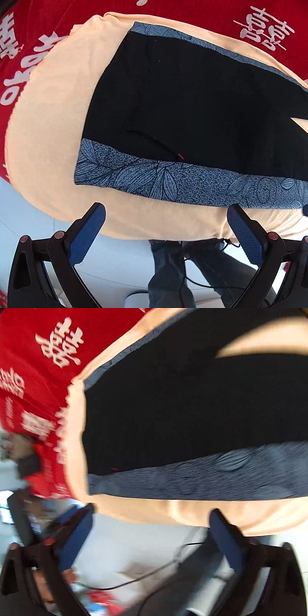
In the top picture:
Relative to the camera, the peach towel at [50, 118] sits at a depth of 19.9 cm.
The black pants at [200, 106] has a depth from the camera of 20.0 cm.
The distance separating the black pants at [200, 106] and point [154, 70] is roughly 9.6 cm.
